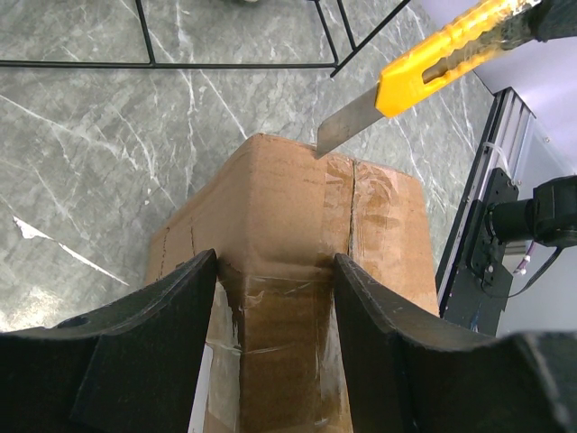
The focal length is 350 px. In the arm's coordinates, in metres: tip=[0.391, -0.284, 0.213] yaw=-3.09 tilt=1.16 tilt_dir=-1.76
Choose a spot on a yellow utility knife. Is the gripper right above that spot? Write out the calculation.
Yellow utility knife: at (493, 27)
Going straight down, the gripper lands at: (273, 260)
Gap right in the picture ≈ 0.038 m
Gap up in the picture ≈ 0.069 m
Picture right, in the arm's axes = (cos(yaw), sin(yaw)) = (cos(-3.09), sin(-3.09)) = (-0.999, -0.052)
Picture up, in the arm's axes = (-sin(yaw), cos(yaw)) = (0.052, -0.999)
Move = gap right × picture right + gap up × picture up = 0.038 × (-0.999, -0.052) + 0.069 × (0.052, -0.999) = (-0.034, -0.071) m
Target = tip + move = (0.391, -0.284) + (-0.034, -0.071) = (0.357, -0.355) m
Length of the move = √((-0.034)² + (-0.071)²) = 0.079 m
Lined up (within 0.02 m)? 0.079 ≥ 0.02, so no
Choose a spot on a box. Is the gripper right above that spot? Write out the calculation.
Box: at (279, 209)
Going straight down, the gripper lands at: (273, 260)
Gap right in the picture ≈ -0.006 m
Gap up in the picture ≈ 0.017 m
Picture right, in the arm's axes = (cos(yaw), sin(yaw)) = (cos(-3.09), sin(-3.09)) = (-0.999, -0.052)
Picture up, in the arm's axes = (-sin(yaw), cos(yaw)) = (0.052, -0.999)
Move = gap right × picture right + gap up × picture up = -0.006 × (-0.999, -0.052) + 0.017 × (0.052, -0.999) = (0.007, -0.017) m
Target = tip + move = (0.391, -0.284) + (0.007, -0.017) = (0.398, -0.301) m
Length of the move = √(0.007² + (-0.017)²) = 0.018 m
Lined up (within 0.02 m)? 0.018 < 0.02, so yes
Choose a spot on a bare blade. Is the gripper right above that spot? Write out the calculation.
Bare blade: at (357, 115)
Going straight down, the gripper lands at: (273, 260)
Gap right in the picture ≈ 0.016 m
Gap up in the picture ≈ 0.052 m
Picture right, in the arm's axes = (cos(yaw), sin(yaw)) = (cos(-3.09), sin(-3.09)) = (-0.999, -0.052)
Picture up, in the arm's axes = (-sin(yaw), cos(yaw)) = (0.052, -0.999)
Move = gap right × picture right + gap up × picture up = 0.016 × (-0.999, -0.052) + 0.052 × (0.052, -0.999) = (-0.013, -0.053) m
Target = tip + move = (0.391, -0.284) + (-0.013, -0.053) = (0.378, -0.337) m
Length of the move = √((-0.013)² + (-0.053)²) = 0.055 m
Lined up (within 0.02 m)? 0.055 ≥ 0.02, so no
